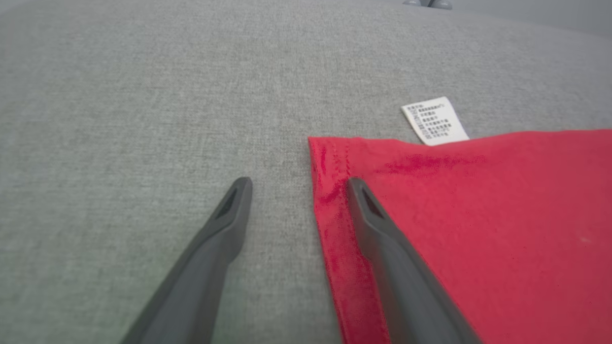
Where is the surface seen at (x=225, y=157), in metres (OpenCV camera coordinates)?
(-0.035, -0.006, 0.109)

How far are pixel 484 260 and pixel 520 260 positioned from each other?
0.015 m

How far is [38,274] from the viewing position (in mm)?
83

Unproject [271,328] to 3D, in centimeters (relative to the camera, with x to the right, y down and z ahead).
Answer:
(-1.1, 5.0, 8.0)

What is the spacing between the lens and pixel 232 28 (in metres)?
0.161

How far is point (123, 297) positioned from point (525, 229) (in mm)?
151

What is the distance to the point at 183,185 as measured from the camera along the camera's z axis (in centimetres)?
10.2

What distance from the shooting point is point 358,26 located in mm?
171

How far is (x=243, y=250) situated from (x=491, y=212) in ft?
0.326

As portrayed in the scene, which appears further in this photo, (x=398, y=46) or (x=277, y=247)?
(x=398, y=46)

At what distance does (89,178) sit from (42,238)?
0.088ft

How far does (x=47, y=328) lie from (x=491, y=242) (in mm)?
157

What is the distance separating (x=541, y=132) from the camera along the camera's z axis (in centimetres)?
12.1

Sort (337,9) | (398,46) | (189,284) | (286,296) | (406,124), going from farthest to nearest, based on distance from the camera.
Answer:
(337,9) > (398,46) > (406,124) > (286,296) > (189,284)

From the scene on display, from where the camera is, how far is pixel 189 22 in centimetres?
16.4

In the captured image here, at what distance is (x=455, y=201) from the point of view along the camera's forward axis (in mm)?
101

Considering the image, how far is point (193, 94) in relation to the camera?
127 millimetres

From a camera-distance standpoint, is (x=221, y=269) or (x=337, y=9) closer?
(x=221, y=269)

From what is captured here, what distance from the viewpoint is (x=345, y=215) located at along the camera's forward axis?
0.098 m

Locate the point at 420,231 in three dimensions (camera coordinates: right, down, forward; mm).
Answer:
(43, 22, 94)

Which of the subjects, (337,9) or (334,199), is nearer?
(334,199)

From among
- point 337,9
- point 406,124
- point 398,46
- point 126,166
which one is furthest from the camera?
point 337,9

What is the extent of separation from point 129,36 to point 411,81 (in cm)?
17.5
